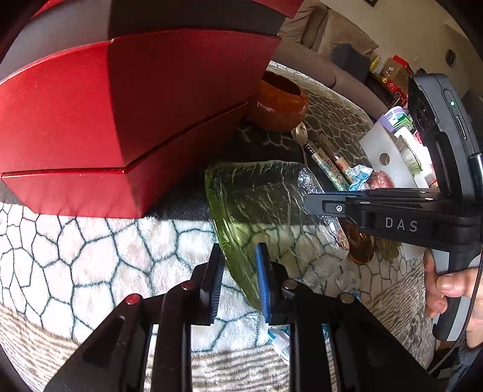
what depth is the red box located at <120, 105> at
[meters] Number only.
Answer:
0.046
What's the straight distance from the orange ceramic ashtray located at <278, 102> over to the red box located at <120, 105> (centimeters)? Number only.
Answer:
15.6
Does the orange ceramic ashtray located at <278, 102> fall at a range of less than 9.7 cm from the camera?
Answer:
no
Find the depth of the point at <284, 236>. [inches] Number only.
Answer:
5.9
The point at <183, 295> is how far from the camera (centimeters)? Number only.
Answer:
6.9
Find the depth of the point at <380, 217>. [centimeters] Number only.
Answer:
9.3
